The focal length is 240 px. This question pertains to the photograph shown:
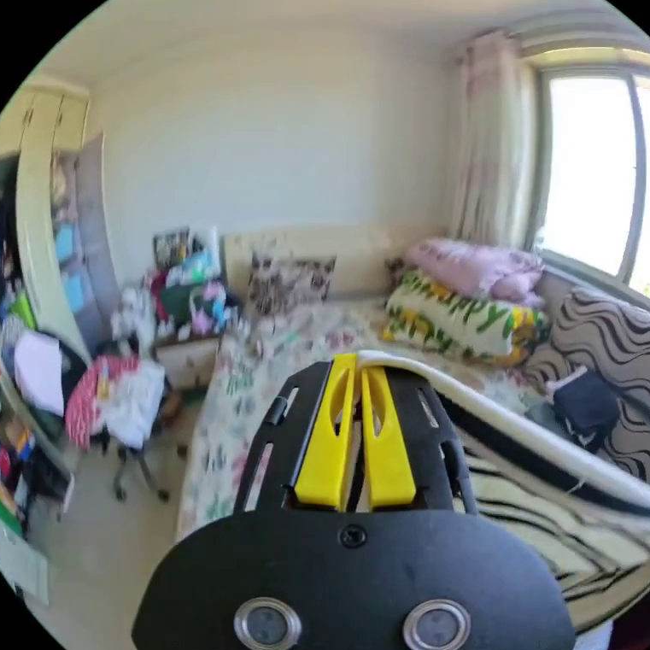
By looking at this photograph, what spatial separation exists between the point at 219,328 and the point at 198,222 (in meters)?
1.02

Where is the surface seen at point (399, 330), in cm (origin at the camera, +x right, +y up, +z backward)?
(47.2, -3.0, -148.6)

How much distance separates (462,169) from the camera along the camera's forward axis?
5.361ft

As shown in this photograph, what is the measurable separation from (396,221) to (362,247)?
1.440 ft

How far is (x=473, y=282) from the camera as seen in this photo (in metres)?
1.17

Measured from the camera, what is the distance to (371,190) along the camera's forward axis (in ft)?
6.53

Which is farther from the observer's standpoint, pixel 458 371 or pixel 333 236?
pixel 333 236

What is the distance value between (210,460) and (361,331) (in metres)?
1.18

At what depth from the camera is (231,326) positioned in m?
1.79

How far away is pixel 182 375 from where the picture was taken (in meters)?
1.69

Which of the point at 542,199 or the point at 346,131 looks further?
the point at 346,131

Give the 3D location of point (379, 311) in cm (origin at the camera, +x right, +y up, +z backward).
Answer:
(44.0, 11.2, -191.8)

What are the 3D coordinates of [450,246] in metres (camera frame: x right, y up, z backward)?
(0.848, 0.562, -1.479)

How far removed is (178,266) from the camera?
1.84 m

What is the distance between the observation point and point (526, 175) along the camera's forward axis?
1.18m

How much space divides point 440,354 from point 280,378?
91.0cm

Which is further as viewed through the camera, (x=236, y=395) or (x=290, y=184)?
(x=290, y=184)

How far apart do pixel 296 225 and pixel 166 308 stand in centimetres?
128.5

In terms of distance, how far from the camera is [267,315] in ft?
5.79

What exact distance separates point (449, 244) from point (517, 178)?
768 mm

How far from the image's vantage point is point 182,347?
1.62 metres
